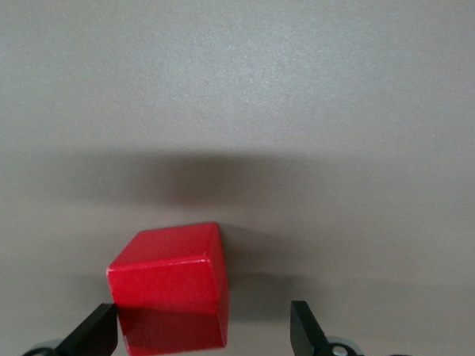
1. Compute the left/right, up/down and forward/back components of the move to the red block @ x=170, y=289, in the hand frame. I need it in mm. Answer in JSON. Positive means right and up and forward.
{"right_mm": -15, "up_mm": 19, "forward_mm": -20}
